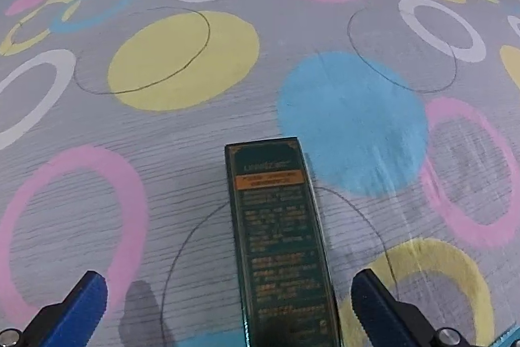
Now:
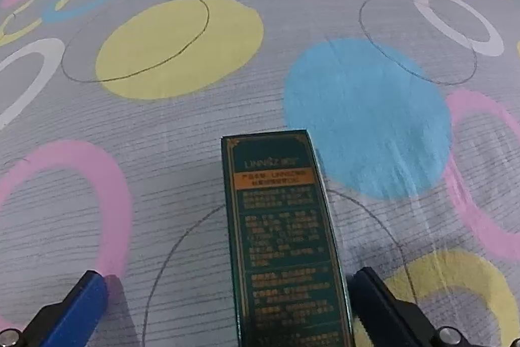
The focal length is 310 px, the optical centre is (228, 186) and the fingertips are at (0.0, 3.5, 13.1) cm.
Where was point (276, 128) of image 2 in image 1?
[271, 136]
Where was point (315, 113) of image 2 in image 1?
[305, 122]
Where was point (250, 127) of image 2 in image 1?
[250, 135]
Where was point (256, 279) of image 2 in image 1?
[256, 262]
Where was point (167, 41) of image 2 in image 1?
[173, 55]
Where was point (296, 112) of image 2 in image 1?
[289, 121]
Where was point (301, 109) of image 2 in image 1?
[294, 118]
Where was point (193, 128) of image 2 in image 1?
[200, 137]
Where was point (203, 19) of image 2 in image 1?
[204, 34]
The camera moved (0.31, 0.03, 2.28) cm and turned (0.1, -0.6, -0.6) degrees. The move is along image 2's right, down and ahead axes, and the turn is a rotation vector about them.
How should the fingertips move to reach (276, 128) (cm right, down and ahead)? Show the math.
Match in image 1: (271, 136)
Lens distortion: small
Corrected for the turn = (271, 136) rotated by (-0.1, 0.6, 0.6) degrees = (275, 137)
Parallax in y = 137 − 128 = 9 px, too small to triangulate
Depth ≈ 13.9 cm
Right of the camera = (x − centre x) × depth / focal length = (276 − 228) × 13.9 / 310 = 2.2 cm
Down from the camera = (y − centre y) × depth / focal length = (128 − 186) × 13.9 / 310 = -2.6 cm
Offset = (right, down, depth) − fingertips = (2.2, -2.6, 13.9) − (0.0, 3.5, 13.1) = (2.2, -6.1, 0.8) cm
Between the fingers? no
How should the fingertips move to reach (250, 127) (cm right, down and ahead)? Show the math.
Match in image 1: (250, 135)
Lens distortion: small
Corrected for the turn = (250, 135) rotated by (-0.1, 0.6, 0.6) degrees = (254, 136)
Parallax in y = 136 − 127 = 9 px, too small to triangulate
Depth ≈ 14.0 cm
Right of the camera = (x − centre x) × depth / focal length = (250 − 228) × 14.0 / 310 = 1.0 cm
Down from the camera = (y − centre y) × depth / focal length = (127 − 186) × 14.0 / 310 = -2.7 cm
Offset = (right, down, depth) − fingertips = (1.0, -2.7, 14.0) − (0.0, 3.5, 13.1) = (1.0, -6.2, 0.9) cm
Between the fingers? no
